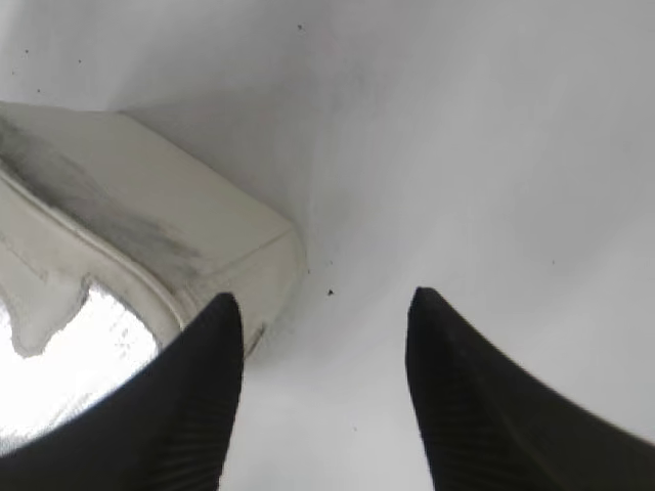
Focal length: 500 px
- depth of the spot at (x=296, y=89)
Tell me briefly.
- Around 29 centimetres.
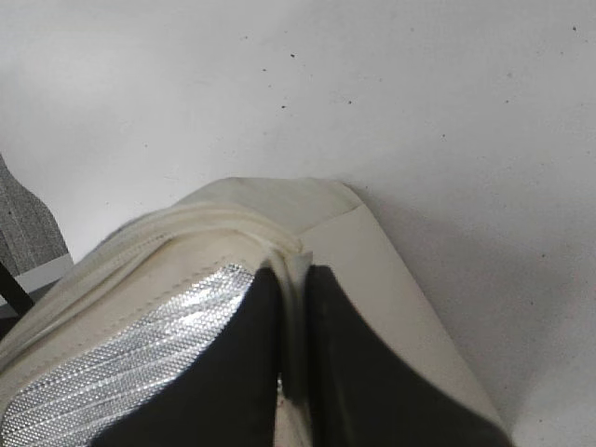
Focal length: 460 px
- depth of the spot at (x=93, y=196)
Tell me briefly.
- Around 32 centimetres.
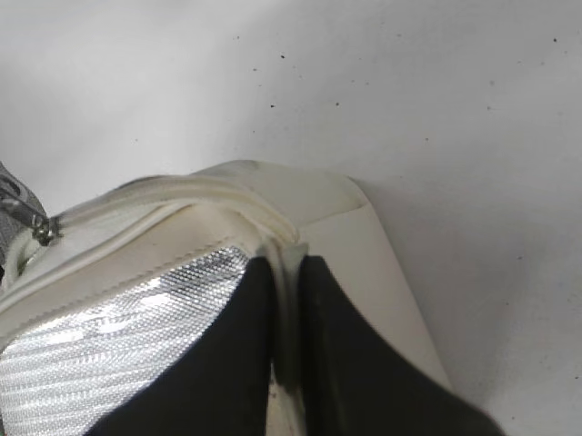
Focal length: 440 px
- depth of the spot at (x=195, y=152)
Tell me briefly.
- Around 28 centimetres.
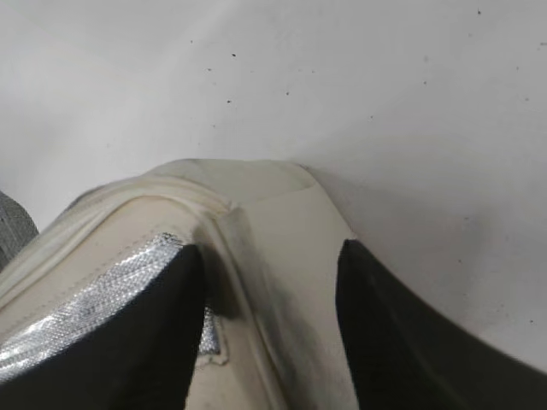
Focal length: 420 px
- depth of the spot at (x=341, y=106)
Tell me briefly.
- Around 23 centimetres.
